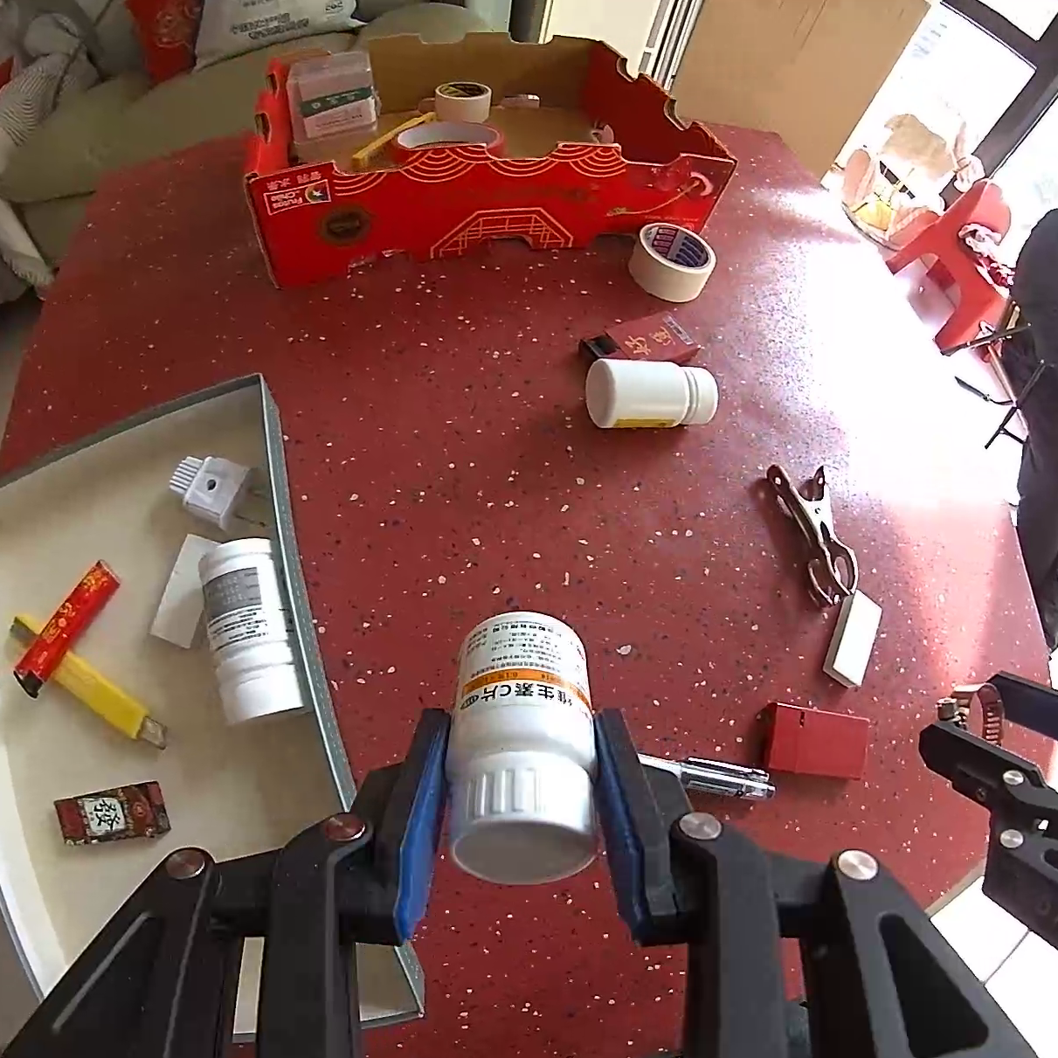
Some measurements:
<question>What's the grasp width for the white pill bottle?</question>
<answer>2.9 cm</answer>
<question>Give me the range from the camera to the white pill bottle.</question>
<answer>10.9 cm</answer>
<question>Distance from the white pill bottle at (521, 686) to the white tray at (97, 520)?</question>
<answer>25.8 cm</answer>
